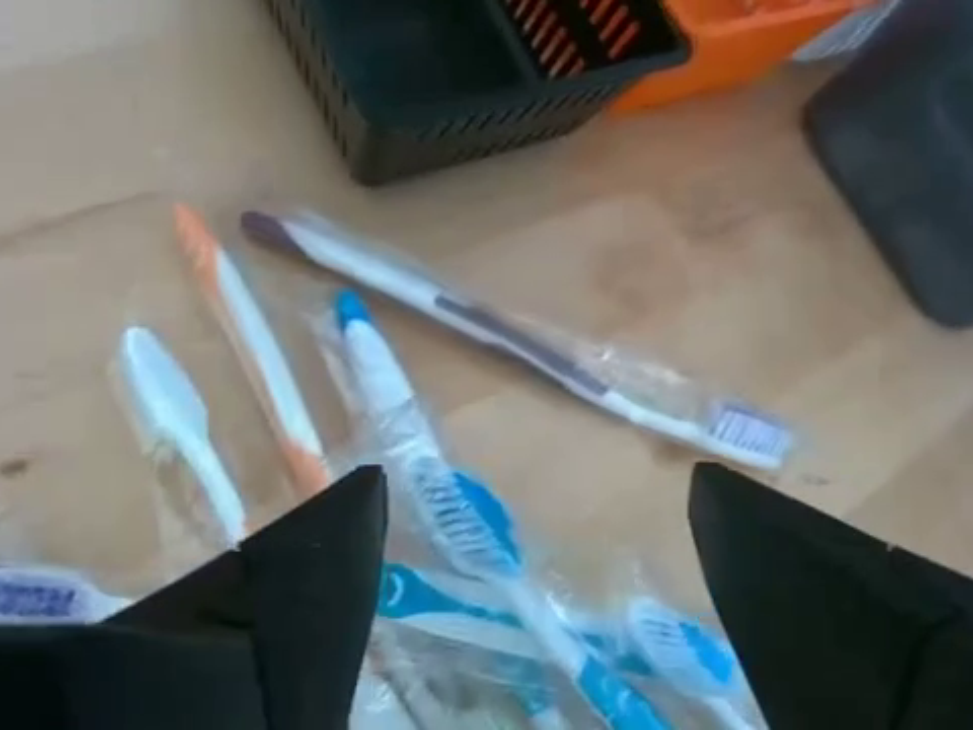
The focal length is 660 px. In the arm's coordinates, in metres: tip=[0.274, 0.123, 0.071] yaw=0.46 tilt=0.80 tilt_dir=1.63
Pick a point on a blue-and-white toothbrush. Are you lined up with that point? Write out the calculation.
Blue-and-white toothbrush: at (461, 509)
Where the gripper would land if it went straight down: (419, 534)
Gap right in the picture ≈ 0.009 m
Gap up in the picture ≈ 0.005 m
Picture right, in the arm's axes = (cos(yaw), sin(yaw)) = (cos(0.46), sin(0.46)) = (0.896, 0.444)
Picture up, in the arm's axes = (-sin(yaw), cos(yaw)) = (-0.444, 0.896)
Move = gap right × picture right + gap up × picture up = 0.009 × (0.896, 0.444) + 0.005 × (-0.444, 0.896) = (0.006, 0.008) m
Goal = tip + move = (0.274, 0.123) + (0.006, 0.008) = (0.280, 0.131) m
Distance to move = √(0.006² + 0.008²) = 0.010 m
Lined up (within 0.02 m)? 0.010 < 0.02, so yes
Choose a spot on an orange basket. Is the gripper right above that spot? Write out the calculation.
Orange basket: at (744, 31)
Where the gripper would land if it went straight down: (419, 534)
Gap right in the picture ≈ 0.091 m
Gap up in the picture ≈ 0.159 m
Picture right, in the arm's axes = (cos(yaw), sin(yaw)) = (cos(0.46), sin(0.46)) = (0.896, 0.444)
Picture up, in the arm's axes = (-sin(yaw), cos(yaw)) = (-0.444, 0.896)
Move = gap right × picture right + gap up × picture up = 0.091 × (0.896, 0.444) + 0.159 × (-0.444, 0.896) = (0.011, 0.183) m
Goal = tip + move = (0.274, 0.123) + (0.011, 0.183) = (0.285, 0.306) m
Distance to move = √(0.011² + 0.183²) = 0.183 m
Lined up (within 0.02 m)? 0.183 ≥ 0.02, so no
